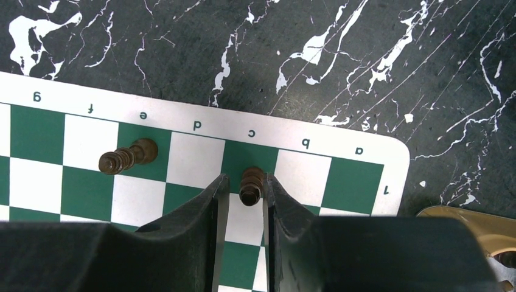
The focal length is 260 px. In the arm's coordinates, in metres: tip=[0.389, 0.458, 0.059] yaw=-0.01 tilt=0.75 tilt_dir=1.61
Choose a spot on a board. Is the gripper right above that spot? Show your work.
Board: at (339, 167)
Going straight down, the gripper lands at: (246, 175)
Offset right in the image ~ 0.063 m
Offset up in the image ~ 0.001 m
Image right, in the arm's axes = (cos(yaw), sin(yaw)) = (cos(-0.01), sin(-0.01)) = (1.000, -0.010)
Image up, in the arm's axes = (-sin(yaw), cos(yaw)) = (0.010, 1.000)
Move = offset right * image right + offset up * image up = 0.063 * (1.000, -0.010) + 0.001 * (0.010, 1.000) = (0.063, 0.000) m
Goal = tip + move = (0.389, 0.458) + (0.063, 0.000) = (0.452, 0.458) m
Distance to move = sqrt(0.063**2 + 0.000**2) = 0.063 m
Lined up (within 0.02 m)? 0.063 >= 0.02, so no
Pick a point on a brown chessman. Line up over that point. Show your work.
Brown chessman: at (118, 160)
Going straight down, the gripper lands at: (246, 175)
Offset right in the image ~ -0.066 m
Offset up in the image ~ 0.013 m
Image right, in the arm's axes = (cos(yaw), sin(yaw)) = (cos(-0.01), sin(-0.01)) = (1.000, -0.010)
Image up, in the arm's axes = (-sin(yaw), cos(yaw)) = (0.010, 1.000)
Move = offset right * image right + offset up * image up = -0.066 * (1.000, -0.010) + 0.013 * (0.010, 1.000) = (-0.066, 0.014) m
Goal = tip + move = (0.389, 0.458) + (-0.066, 0.014) = (0.323, 0.472) m
Distance to move = sqrt((-0.066)**2 + 0.014**2) = 0.067 m
Already lined up (within 0.02 m)? 0.067 >= 0.02, so no
